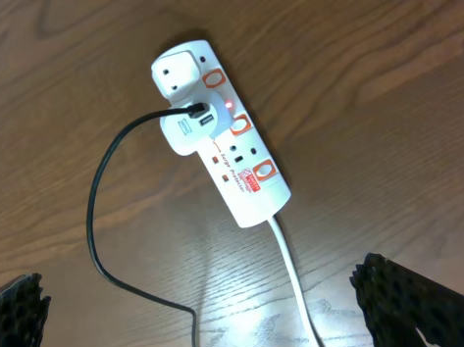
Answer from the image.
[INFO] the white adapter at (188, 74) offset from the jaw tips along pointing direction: 27cm.
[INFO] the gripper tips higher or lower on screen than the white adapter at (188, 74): Lower.
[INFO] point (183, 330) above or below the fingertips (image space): Below.
